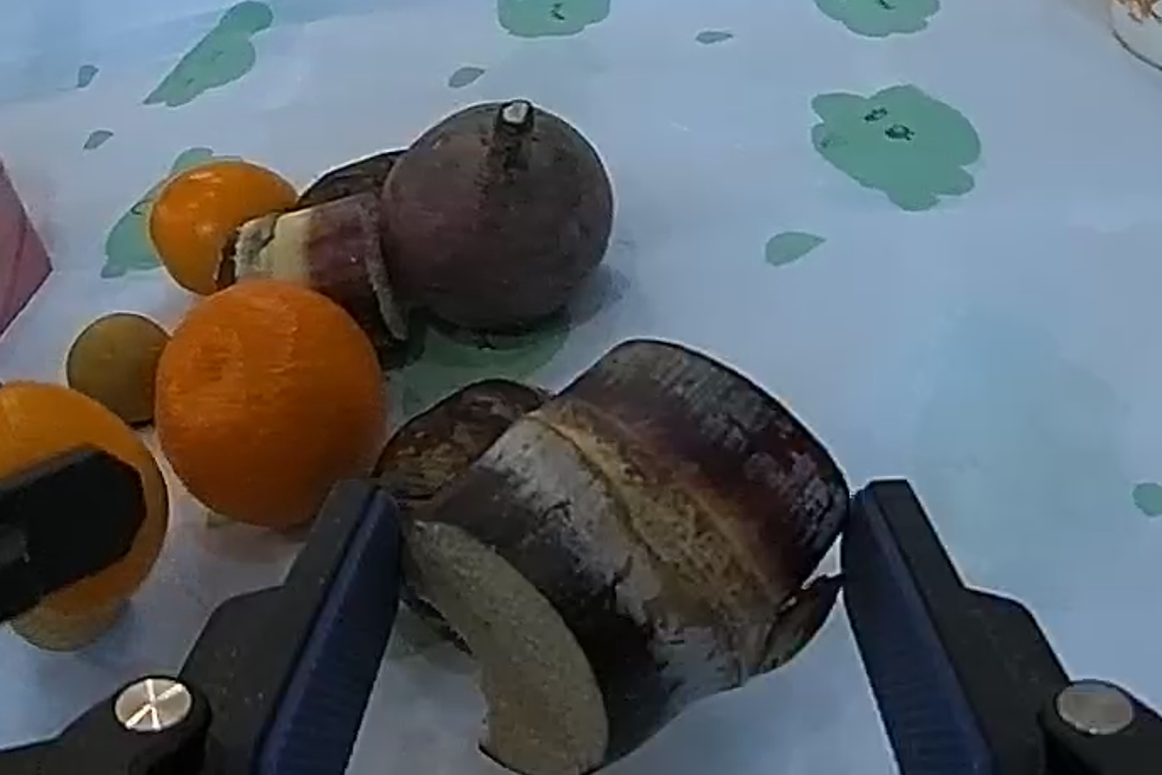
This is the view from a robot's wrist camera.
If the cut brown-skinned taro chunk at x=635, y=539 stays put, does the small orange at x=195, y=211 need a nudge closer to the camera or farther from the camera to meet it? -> closer
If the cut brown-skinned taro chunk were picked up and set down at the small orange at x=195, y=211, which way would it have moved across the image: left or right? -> left
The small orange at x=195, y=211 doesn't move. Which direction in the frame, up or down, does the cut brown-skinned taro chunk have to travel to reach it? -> up
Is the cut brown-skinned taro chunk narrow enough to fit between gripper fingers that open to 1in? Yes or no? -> no
